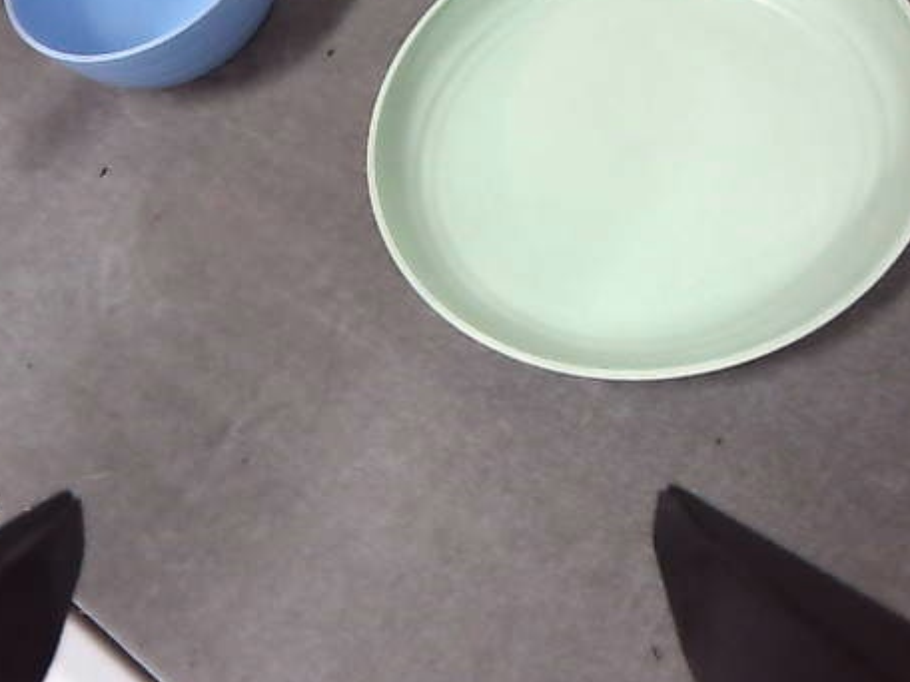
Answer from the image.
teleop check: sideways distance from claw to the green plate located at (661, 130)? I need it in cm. Right: 11.1 centimetres.
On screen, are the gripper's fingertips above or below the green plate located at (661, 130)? Below.
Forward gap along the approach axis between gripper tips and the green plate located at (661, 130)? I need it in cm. 24.1 centimetres.
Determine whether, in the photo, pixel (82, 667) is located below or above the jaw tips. Below.
